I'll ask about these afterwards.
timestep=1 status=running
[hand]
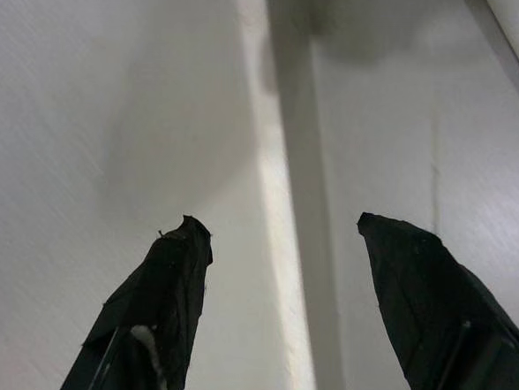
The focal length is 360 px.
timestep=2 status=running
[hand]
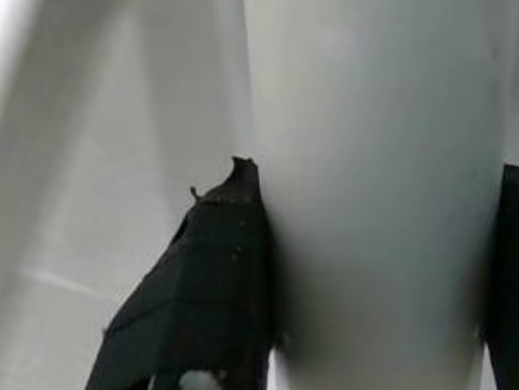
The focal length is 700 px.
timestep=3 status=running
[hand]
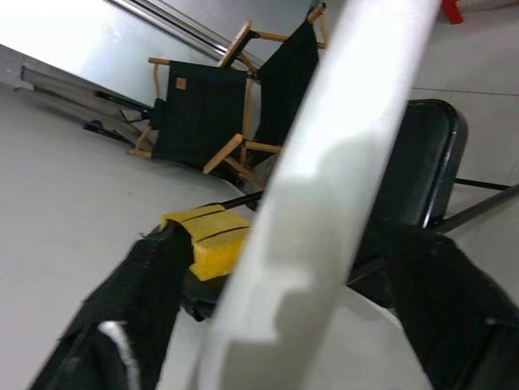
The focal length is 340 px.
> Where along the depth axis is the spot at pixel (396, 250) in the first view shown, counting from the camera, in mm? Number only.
82
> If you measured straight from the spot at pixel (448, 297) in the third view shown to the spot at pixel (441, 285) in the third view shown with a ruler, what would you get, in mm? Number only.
3
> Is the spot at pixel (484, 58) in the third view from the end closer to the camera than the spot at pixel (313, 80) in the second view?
nope
